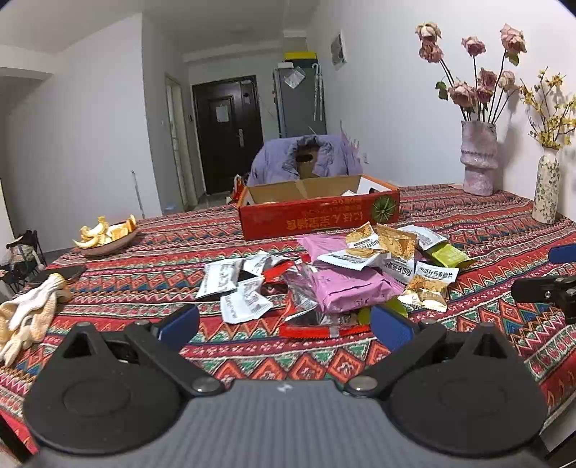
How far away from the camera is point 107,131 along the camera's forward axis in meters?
2.31

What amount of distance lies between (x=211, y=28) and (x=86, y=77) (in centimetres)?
187.9

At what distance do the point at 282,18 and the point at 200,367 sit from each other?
13.238 ft

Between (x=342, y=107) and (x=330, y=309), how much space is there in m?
2.50

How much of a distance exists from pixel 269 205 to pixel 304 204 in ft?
0.21

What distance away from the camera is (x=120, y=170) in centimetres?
249.4

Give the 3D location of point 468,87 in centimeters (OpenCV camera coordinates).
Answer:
(47.6, -39.8, 49.8)

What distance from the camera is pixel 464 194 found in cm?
70.4

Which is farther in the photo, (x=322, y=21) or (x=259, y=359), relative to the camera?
(x=322, y=21)

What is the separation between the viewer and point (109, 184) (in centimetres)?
252.5

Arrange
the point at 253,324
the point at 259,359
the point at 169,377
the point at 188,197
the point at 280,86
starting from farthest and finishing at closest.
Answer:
1. the point at 188,197
2. the point at 280,86
3. the point at 253,324
4. the point at 259,359
5. the point at 169,377

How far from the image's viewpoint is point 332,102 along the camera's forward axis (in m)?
2.56

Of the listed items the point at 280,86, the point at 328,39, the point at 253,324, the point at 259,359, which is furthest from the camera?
the point at 280,86

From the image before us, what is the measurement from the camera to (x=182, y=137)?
12.427 feet

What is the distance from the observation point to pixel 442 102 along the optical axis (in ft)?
3.05

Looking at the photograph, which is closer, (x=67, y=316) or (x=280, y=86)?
(x=67, y=316)

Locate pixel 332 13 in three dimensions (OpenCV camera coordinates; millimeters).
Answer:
(443, -2161, 1863)

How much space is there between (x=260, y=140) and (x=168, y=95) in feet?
6.32

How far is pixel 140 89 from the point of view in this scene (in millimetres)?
2202

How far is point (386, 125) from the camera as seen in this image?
154.1cm

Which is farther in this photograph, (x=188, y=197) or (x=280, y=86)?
(x=188, y=197)

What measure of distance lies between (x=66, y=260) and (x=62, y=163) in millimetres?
2957

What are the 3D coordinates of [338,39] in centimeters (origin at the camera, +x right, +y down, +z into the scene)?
(46.8, -178.5, 188.2)
